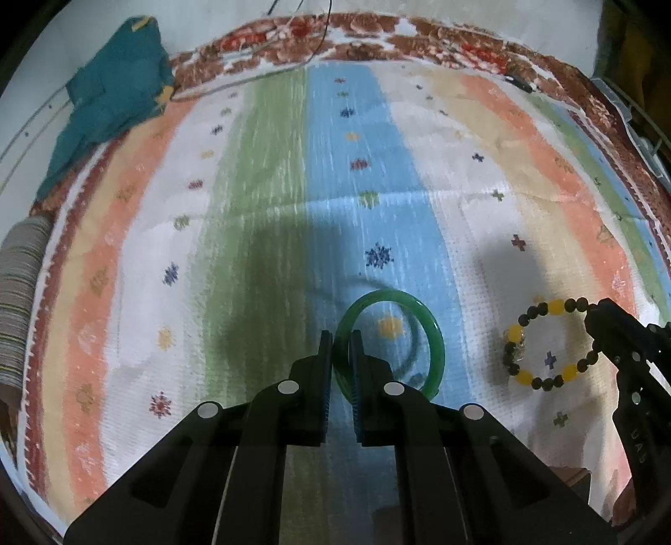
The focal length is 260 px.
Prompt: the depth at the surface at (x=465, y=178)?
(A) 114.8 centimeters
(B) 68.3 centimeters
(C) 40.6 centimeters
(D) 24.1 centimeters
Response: D

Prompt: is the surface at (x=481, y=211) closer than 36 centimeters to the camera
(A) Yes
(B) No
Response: A

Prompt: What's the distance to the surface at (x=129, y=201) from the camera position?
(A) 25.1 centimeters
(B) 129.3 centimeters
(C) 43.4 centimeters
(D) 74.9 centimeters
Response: A

